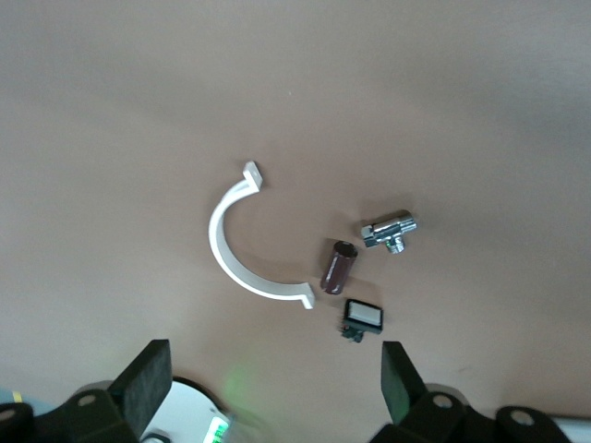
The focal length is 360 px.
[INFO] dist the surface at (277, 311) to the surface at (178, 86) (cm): 31
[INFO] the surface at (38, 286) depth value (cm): 55
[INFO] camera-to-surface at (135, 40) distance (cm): 34
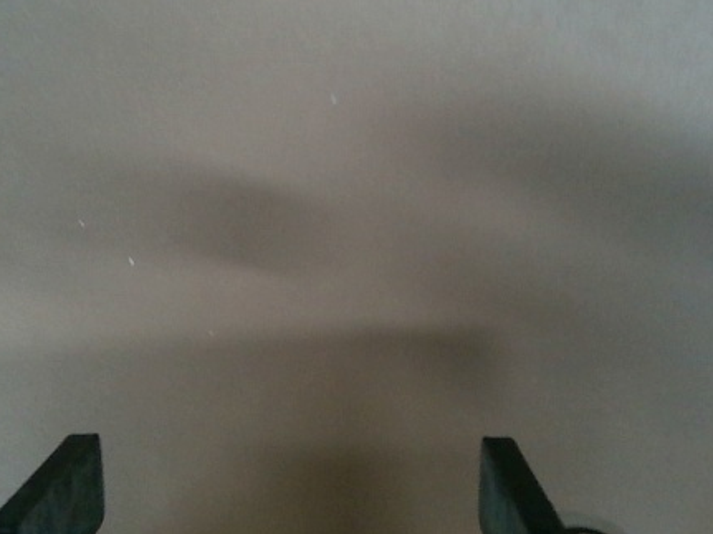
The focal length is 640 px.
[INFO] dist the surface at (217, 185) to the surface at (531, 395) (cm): 18
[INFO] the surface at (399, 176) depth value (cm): 26
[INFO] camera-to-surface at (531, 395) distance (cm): 31
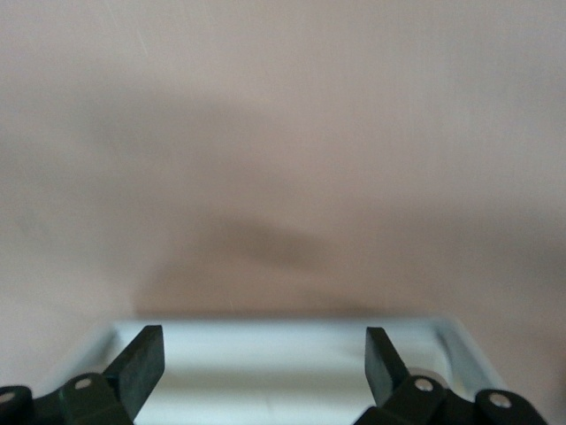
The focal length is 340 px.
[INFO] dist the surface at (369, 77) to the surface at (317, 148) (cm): 6
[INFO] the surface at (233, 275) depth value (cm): 27
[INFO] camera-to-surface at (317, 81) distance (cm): 22
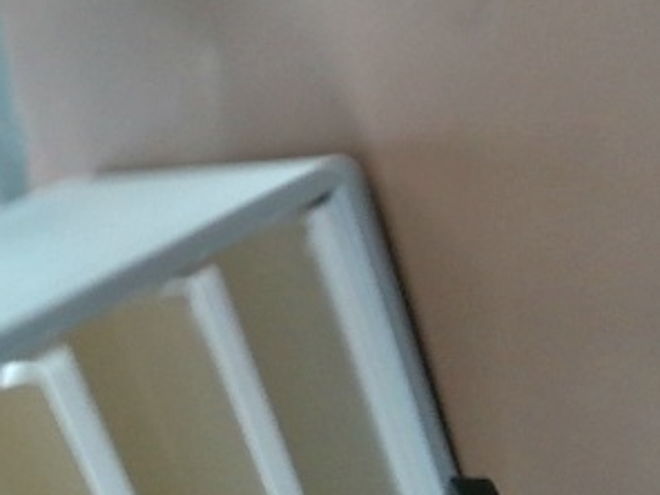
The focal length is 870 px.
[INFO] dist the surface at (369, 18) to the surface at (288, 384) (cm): 17
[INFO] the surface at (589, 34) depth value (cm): 27
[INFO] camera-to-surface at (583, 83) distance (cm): 28
